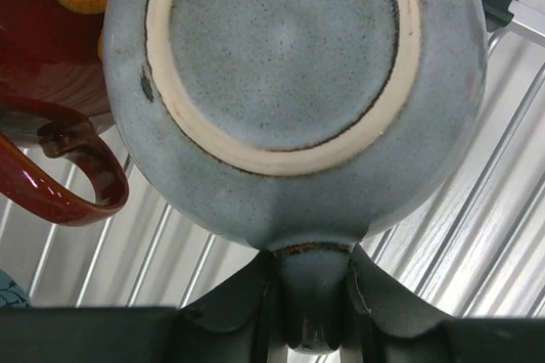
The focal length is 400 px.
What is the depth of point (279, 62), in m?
0.076
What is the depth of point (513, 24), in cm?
13.5
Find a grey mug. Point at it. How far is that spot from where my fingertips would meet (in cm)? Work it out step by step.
Where the fingertips would meet: at (313, 240), depth ≈ 14.9 cm
Grey mug: at (296, 76), depth ≈ 7.6 cm
Ahead = object depth - fingertip depth = 7.6 - 14.9 = -7.3 cm
Right of the fingertips ≈ -0.4 cm
Down from the fingertips ≈ -4.1 cm
Total distance = √(ahead² + right² + down²) = √((-7.3)² + (-0.4)² + (-4.1)²) = 8.4 cm
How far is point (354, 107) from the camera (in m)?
0.077
